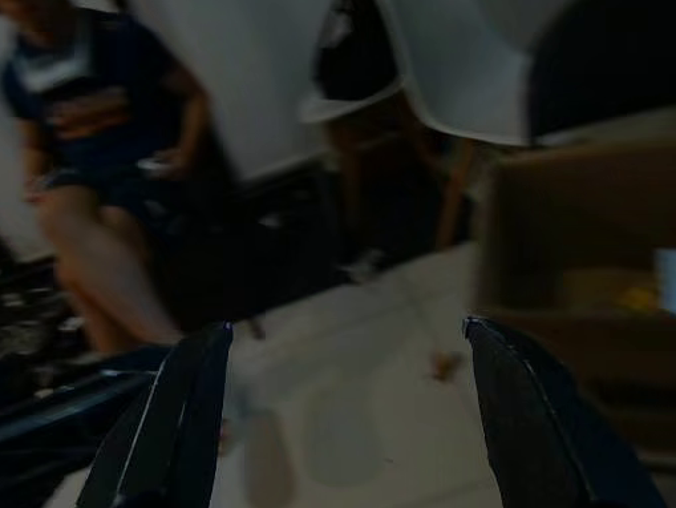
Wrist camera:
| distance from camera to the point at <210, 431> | 91 millimetres. |
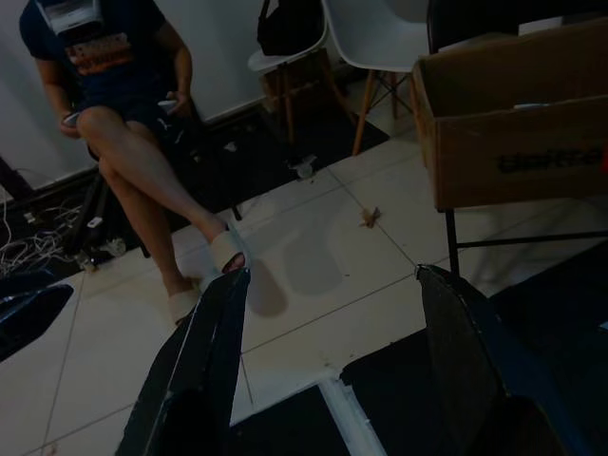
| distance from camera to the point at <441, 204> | 648 millimetres. |
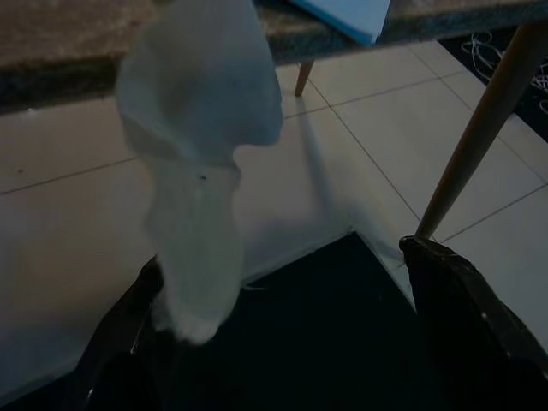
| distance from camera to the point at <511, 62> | 442 millimetres. |
